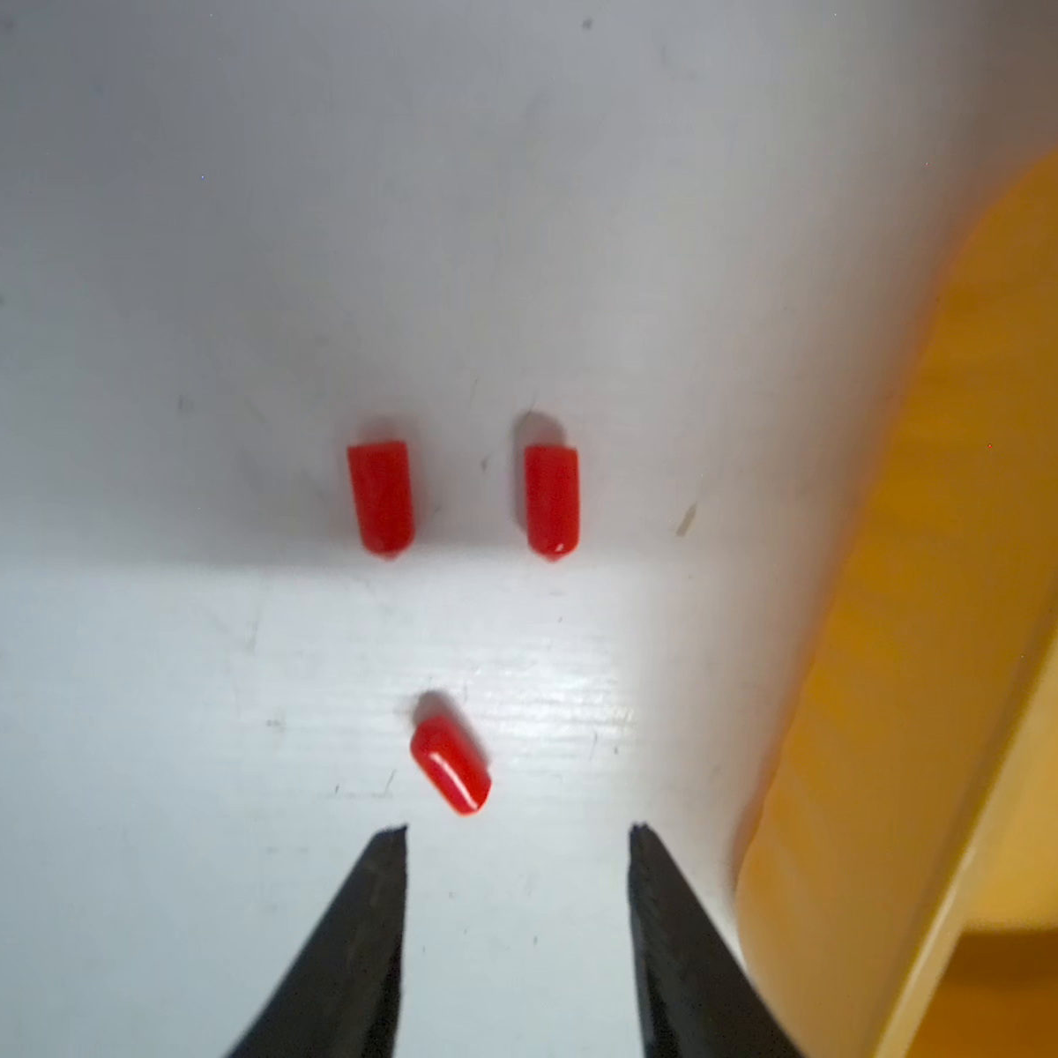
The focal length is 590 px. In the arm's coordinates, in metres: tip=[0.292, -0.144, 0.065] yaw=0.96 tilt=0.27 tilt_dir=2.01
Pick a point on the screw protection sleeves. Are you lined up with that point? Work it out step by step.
Screw protection sleeves: at (451, 765)
Spot straight below the gripper: (488, 682)
Gap right in the picture: about -0.010 m
Gap up in the picture: about -0.015 m
Picture right, in the arm's axes = (cos(yaw), sin(yaw)) = (cos(0.96), sin(0.96)) = (0.574, 0.819)
Picture up, in the arm's axes = (-sin(yaw), cos(yaw)) = (-0.819, 0.574)
Move = gap right * picture right + gap up * picture up = -0.010 * (0.574, 0.819) + (-0.015) * (-0.819, 0.574) = (0.007, -0.017) m
New position = tip + move = (0.292, -0.144) + (0.007, -0.017) = (0.299, -0.161) m
Length of the move = sqrt(0.007^2 + (-0.017)^2) = 0.018 m
Lined up (within 0.02 m)? 0.018 < 0.02, so yes
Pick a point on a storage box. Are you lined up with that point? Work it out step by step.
Storage box: at (962, 548)
Spot straight below the gripper: (488, 682)
Gap right in the picture: about 0.084 m
Gap up in the picture: about 0.040 m
Picture right, in the arm's axes = (cos(yaw), sin(yaw)) = (cos(0.96), sin(0.96)) = (0.574, 0.819)
Picture up, in the arm's axes = (-sin(yaw), cos(yaw)) = (-0.819, 0.574)
Move = gap right * picture right + gap up * picture up = 0.084 * (0.574, 0.819) + 0.040 * (-0.819, 0.574) = (0.015, 0.092) m
New position = tip + move = (0.292, -0.144) + (0.015, 0.092) = (0.307, -0.052) m
Length of the move = sqrt(0.015^2 + 0.092^2) = 0.093 m
Lined up (within 0.02 m)? 0.093 >= 0.02, so no
